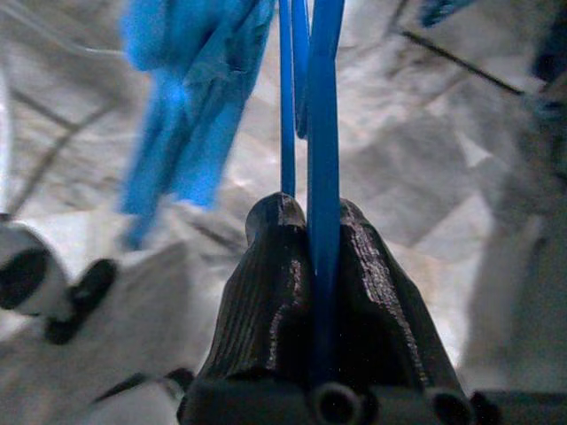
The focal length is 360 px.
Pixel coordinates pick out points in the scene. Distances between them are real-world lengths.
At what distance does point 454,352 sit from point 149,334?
687 millimetres

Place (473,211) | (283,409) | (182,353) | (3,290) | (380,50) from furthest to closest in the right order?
(380,50)
(473,211)
(182,353)
(3,290)
(283,409)

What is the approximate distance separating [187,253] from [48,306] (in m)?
0.31

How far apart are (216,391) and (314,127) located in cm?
5.1

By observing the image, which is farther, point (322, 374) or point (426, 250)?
point (426, 250)

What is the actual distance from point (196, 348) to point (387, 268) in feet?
2.46

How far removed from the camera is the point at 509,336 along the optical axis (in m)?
0.85

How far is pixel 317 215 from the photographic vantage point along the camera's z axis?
0.07 meters

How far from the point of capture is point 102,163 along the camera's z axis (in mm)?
815

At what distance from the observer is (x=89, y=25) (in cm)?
91.1

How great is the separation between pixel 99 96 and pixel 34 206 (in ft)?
0.99

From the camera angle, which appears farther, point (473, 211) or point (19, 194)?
point (473, 211)

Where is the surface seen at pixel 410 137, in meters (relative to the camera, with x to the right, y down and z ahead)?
(0.352, -0.205, 0.994)

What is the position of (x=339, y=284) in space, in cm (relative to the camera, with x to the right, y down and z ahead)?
(1.0, 1.3, 6.4)

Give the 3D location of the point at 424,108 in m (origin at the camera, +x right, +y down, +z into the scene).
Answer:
(0.409, -0.299, 1.036)

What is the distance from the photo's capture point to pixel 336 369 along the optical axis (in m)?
0.06

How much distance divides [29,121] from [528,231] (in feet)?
4.15

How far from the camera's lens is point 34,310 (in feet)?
1.62

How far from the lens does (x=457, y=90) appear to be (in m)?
1.08

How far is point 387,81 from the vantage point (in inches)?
41.11

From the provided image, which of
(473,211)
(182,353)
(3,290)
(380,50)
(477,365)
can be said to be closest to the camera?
(3,290)

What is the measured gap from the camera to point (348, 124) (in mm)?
976

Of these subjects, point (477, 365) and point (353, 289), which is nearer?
point (353, 289)
